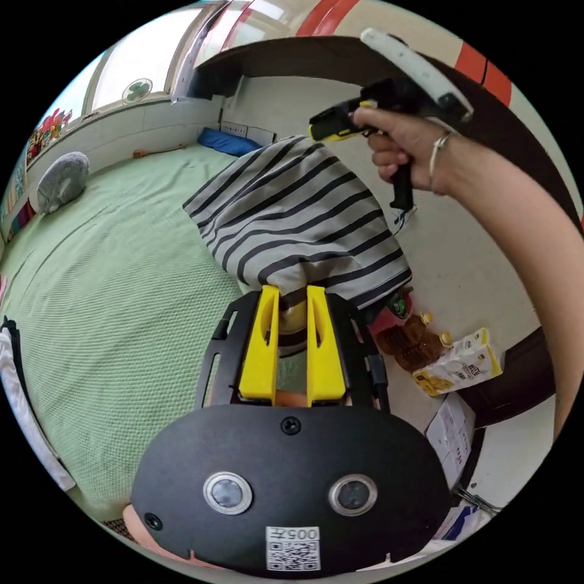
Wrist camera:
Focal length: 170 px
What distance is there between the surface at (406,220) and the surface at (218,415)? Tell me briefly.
Somewhere around 857 mm.
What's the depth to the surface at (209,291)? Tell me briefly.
I'd estimate 264 mm.
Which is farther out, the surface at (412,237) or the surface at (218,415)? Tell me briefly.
The surface at (412,237), it's more distant.
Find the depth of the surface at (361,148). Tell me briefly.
584 mm or so.
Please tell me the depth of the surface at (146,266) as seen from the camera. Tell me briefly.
Depth: 247 mm.
